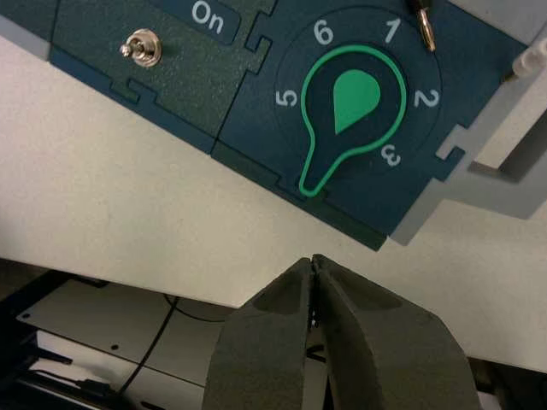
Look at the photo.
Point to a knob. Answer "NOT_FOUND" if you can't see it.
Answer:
(347, 102)
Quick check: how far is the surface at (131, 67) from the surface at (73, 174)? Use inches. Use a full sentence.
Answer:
The 3D distance between the surface at (131, 67) and the surface at (73, 174) comes to 7.2 inches.
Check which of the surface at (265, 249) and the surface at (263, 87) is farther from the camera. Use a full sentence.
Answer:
Measured from the camera, the farther of the surface at (265, 249) and the surface at (263, 87) is the surface at (265, 249).
